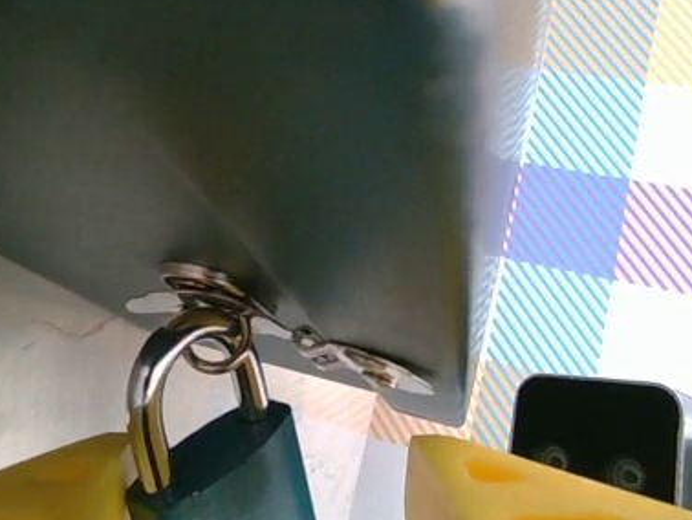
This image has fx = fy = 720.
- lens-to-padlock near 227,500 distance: 89mm
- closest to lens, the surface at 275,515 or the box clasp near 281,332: the surface at 275,515
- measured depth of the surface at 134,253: 94mm
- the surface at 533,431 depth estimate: 188mm
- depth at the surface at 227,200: 70mm
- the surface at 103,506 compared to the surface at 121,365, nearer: the surface at 103,506
